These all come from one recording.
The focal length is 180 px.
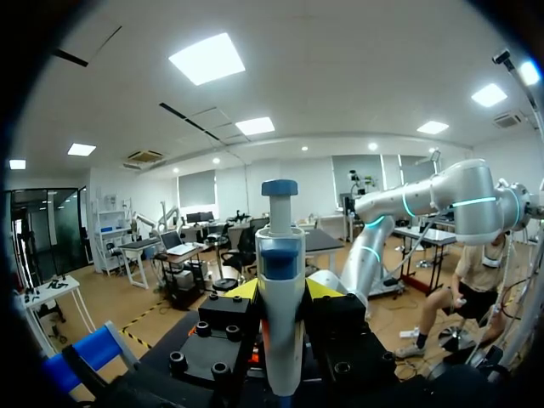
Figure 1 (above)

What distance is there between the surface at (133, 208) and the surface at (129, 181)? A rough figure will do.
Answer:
approx. 3 feet
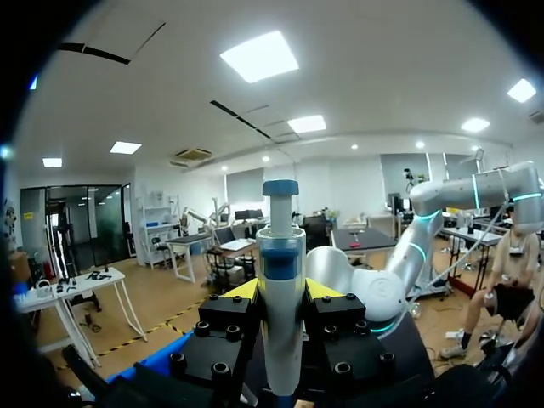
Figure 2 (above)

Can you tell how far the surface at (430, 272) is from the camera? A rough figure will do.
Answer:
approx. 5 feet
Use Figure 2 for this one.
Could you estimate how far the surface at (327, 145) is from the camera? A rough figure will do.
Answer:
approx. 13 feet
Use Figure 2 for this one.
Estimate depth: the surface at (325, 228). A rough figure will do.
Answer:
approx. 11 feet
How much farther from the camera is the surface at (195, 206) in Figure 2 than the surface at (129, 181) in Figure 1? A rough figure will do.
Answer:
5 feet
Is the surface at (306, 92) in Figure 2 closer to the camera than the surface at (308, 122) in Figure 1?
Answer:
yep
